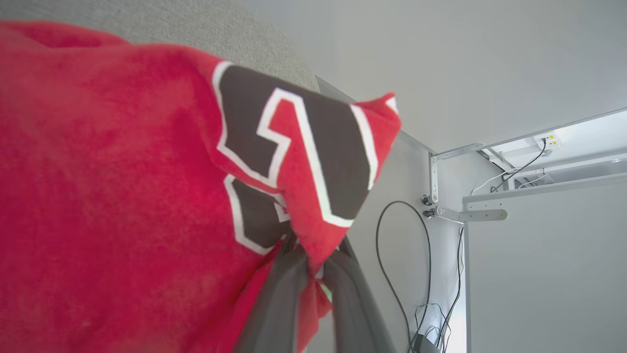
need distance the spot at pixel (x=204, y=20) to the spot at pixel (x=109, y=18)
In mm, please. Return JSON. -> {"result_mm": 77}
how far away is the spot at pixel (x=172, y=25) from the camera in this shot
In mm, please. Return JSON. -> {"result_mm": 193}
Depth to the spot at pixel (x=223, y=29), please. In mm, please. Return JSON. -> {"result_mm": 224}
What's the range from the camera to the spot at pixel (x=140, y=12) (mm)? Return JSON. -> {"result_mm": 178}
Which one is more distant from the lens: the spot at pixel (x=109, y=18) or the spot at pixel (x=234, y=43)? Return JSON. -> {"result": "spot at pixel (x=234, y=43)"}
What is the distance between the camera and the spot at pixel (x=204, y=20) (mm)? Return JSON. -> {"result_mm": 215}
